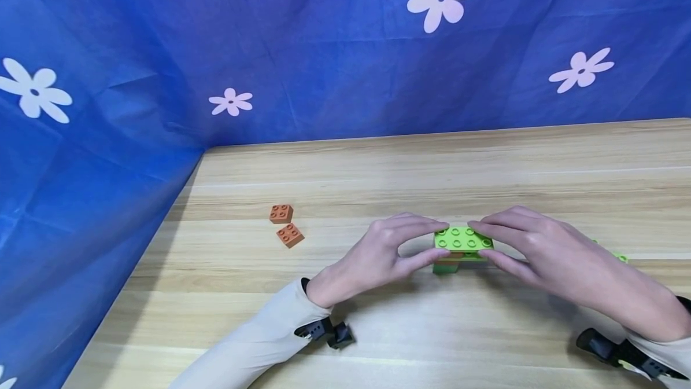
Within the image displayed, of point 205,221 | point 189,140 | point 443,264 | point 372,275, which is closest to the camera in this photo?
point 372,275

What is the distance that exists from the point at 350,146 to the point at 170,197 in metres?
0.366

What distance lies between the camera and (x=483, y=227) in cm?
28.9

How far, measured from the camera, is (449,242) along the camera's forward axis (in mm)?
304

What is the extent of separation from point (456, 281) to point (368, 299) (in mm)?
129

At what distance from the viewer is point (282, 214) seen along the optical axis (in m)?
0.477

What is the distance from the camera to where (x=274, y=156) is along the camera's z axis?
590 millimetres

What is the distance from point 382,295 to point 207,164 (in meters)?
0.481

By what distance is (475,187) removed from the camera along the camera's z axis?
0.457 meters

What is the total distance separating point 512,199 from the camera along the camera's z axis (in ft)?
1.407

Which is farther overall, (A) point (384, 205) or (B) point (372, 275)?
(A) point (384, 205)

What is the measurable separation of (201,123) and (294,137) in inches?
7.14

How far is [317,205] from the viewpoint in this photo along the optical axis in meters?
0.501

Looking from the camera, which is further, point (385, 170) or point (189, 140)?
point (189, 140)

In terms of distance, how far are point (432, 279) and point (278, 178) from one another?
35.3cm

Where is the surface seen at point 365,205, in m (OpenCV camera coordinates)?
(0.035, 0.022, 0.482)

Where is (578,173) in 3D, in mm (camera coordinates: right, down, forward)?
(402, -41, 438)

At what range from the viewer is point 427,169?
503 mm

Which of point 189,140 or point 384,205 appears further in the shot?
point 189,140

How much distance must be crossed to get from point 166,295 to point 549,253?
1.692 ft

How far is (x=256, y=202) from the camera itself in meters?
0.530

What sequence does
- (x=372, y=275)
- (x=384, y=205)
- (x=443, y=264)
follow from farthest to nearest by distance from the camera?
(x=384, y=205) → (x=443, y=264) → (x=372, y=275)

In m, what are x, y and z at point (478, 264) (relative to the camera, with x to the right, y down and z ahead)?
(0.192, 0.112, 0.378)
